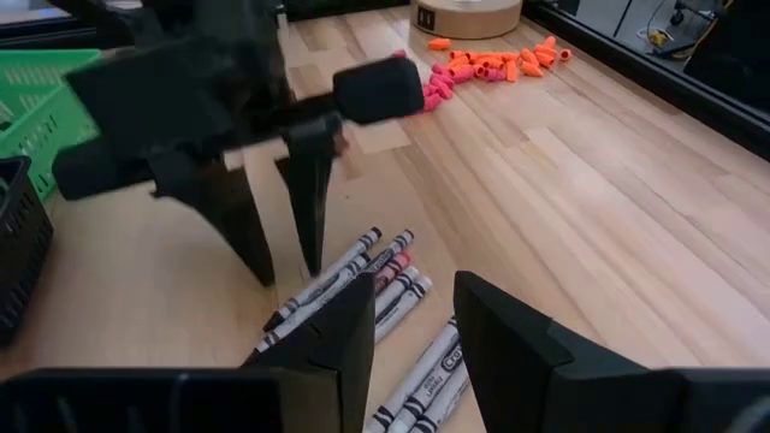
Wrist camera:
### For the next grasp on the green tray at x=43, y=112, shift left or shift right?
Left.

### Tell me whether the jaws would still fall short of the green tray once pushed 14cm along their axis. (yes/no)
Yes.

